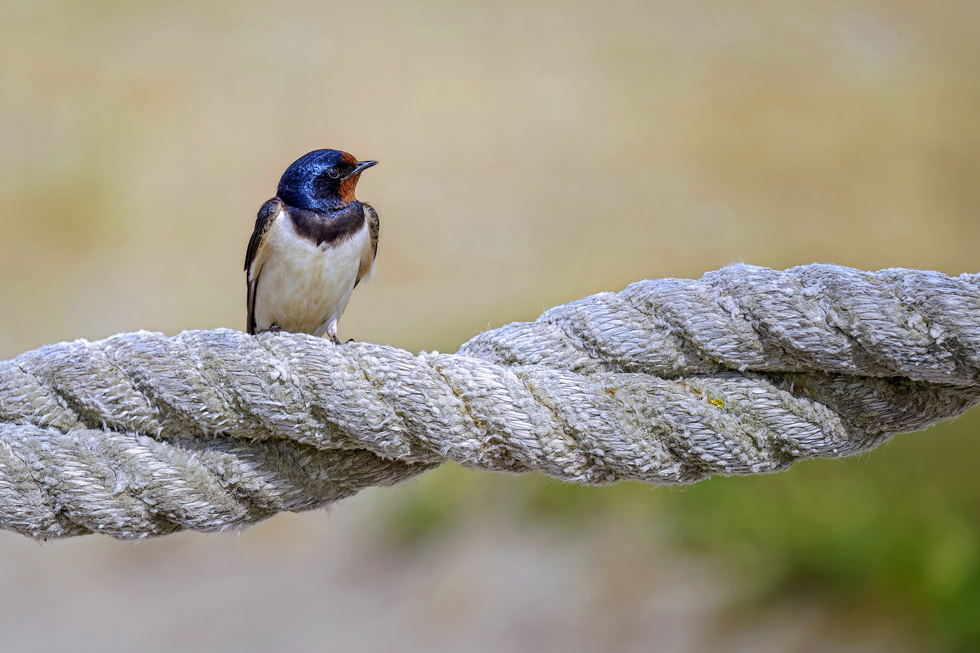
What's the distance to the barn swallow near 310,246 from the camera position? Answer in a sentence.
That's 66 cm.
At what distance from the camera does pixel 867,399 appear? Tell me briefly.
Looks like 49 cm.
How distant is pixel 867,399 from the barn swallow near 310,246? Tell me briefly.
Best guess: 29 cm.
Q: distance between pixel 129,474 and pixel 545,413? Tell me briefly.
Looks like 16 cm.
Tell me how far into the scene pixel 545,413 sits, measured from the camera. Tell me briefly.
Around 49 cm.
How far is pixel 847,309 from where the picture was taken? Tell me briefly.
About 47 cm.
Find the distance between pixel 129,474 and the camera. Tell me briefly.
50 cm.
